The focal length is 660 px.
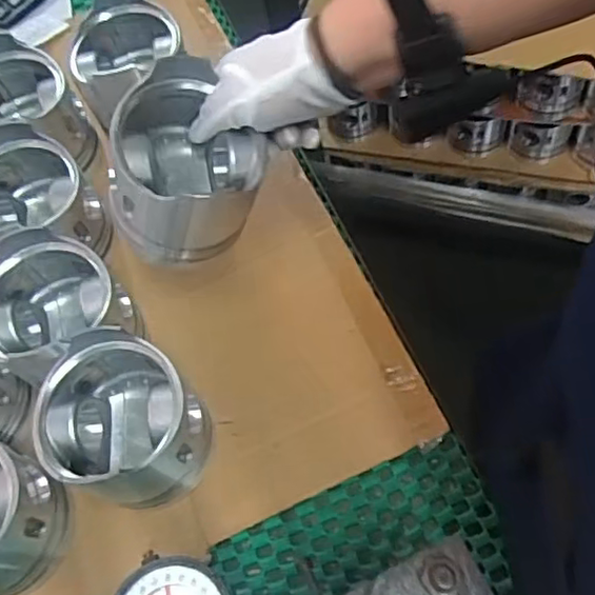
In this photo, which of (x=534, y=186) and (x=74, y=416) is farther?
(x=534, y=186)

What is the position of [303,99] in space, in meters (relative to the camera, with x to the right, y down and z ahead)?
(0.004, -0.127, 0.428)

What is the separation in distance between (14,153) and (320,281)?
0.932 ft

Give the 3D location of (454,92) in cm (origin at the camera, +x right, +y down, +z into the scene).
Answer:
(10.3, -13.5, 43.7)

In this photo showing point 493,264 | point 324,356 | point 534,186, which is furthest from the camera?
point 493,264

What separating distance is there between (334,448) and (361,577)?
9.3 cm

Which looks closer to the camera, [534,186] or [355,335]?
[355,335]

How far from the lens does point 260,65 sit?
422 millimetres

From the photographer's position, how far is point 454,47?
40.4 cm

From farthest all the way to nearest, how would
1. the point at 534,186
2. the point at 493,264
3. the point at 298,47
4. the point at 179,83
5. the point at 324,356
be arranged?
the point at 493,264 → the point at 534,186 → the point at 324,356 → the point at 179,83 → the point at 298,47

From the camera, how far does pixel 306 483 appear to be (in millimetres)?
482

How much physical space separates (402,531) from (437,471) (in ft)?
0.166

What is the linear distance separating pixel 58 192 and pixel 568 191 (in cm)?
97.4

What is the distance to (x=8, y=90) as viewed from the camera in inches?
25.35

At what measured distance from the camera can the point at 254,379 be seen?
1.757 feet

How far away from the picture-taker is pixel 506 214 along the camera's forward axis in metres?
1.288

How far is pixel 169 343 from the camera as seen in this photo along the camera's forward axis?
0.557 meters

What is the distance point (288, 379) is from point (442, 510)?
0.156m

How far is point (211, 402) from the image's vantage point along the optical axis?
52.9cm

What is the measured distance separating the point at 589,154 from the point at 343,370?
2.787 ft

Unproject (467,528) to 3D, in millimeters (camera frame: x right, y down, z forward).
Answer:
(121, 164, 459)

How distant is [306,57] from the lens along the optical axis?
40.8cm
